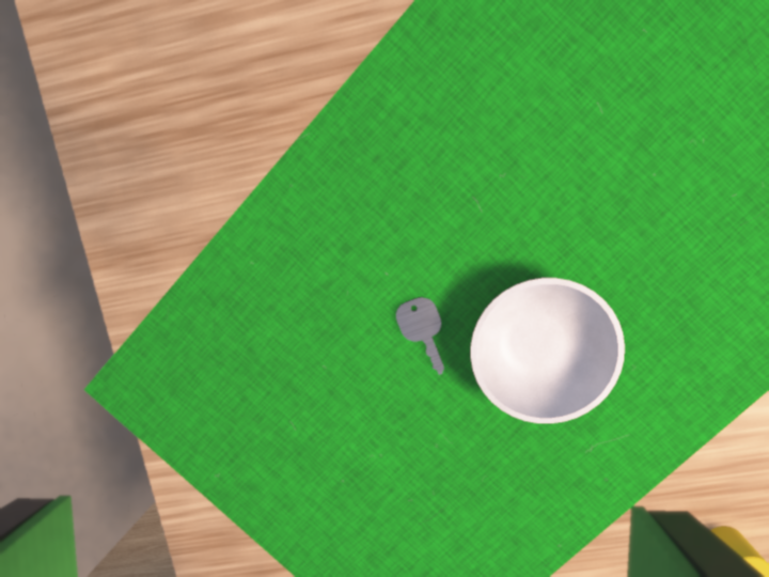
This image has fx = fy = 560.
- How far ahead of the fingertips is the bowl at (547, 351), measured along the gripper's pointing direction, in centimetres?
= 24.3
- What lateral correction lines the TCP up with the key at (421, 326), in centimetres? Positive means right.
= 1.8
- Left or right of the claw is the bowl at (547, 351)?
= right
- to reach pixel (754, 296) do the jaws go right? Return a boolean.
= True
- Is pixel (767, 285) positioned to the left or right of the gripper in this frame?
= right
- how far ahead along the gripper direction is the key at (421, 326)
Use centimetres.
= 24.7
